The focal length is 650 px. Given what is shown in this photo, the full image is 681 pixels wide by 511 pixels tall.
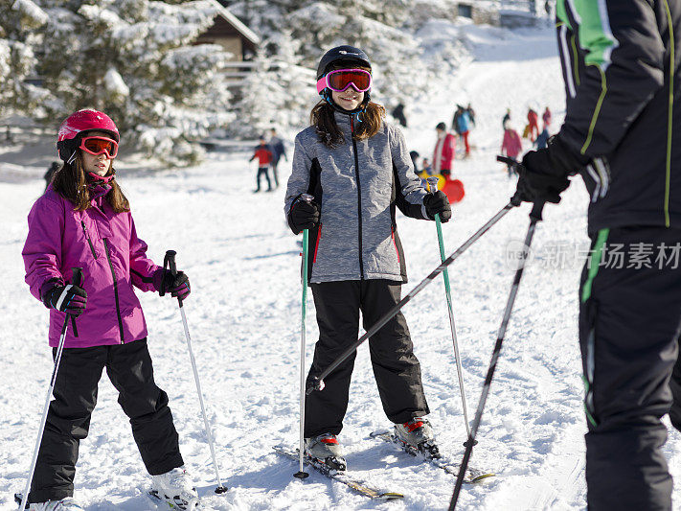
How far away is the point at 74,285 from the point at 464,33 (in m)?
51.0

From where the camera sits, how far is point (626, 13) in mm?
1780

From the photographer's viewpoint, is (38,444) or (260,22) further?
(260,22)

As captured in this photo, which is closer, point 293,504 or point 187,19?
point 293,504

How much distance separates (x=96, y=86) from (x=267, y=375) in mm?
18395

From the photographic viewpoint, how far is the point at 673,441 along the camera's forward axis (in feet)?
10.1

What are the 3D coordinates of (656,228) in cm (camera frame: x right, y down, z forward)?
(89, -8, 183)

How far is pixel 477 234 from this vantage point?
2430 millimetres

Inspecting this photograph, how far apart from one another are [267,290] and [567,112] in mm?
5970

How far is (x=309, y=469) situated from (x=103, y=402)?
1.93 metres

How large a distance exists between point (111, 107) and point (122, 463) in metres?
19.4

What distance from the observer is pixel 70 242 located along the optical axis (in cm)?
283

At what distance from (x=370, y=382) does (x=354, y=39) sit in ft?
89.8

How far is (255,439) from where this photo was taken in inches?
146

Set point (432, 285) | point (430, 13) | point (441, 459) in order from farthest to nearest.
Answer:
point (430, 13), point (432, 285), point (441, 459)

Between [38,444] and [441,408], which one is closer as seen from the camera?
[38,444]

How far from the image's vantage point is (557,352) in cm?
473

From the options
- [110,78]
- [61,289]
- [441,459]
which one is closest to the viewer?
[61,289]

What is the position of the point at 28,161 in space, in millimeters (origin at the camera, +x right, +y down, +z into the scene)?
(-10544, -3169, 21789)

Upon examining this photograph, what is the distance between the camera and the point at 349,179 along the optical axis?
3196 millimetres

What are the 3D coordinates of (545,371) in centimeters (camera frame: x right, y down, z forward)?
(138, 78, 437)

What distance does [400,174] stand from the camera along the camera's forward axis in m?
3.36

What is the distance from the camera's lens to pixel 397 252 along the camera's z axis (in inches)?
129
